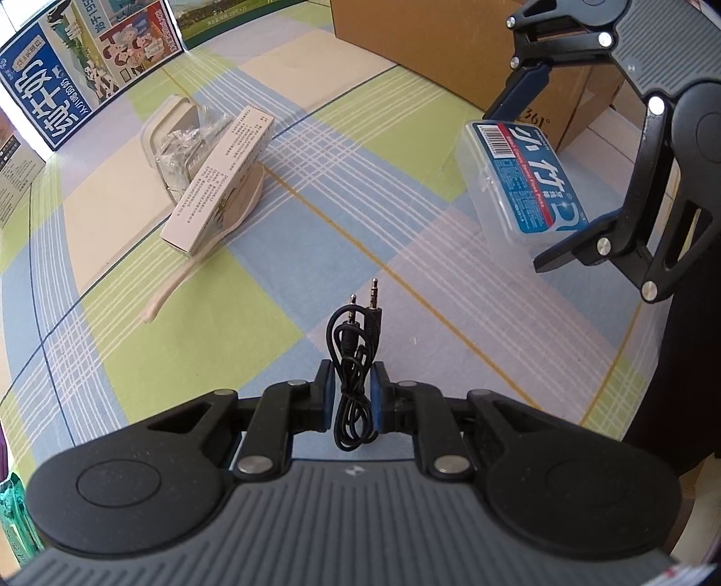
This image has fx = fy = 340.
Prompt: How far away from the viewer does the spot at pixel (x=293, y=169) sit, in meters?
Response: Roughly 0.266m.

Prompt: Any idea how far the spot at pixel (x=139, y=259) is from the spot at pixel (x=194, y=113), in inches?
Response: Close to 5.9in.

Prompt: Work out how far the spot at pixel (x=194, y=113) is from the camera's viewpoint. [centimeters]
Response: It's 26.8cm away.

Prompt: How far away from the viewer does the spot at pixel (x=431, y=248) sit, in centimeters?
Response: Around 22.4cm.

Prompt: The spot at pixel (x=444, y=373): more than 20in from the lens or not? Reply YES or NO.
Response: NO.

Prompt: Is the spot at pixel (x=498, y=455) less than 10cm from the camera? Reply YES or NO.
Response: YES.

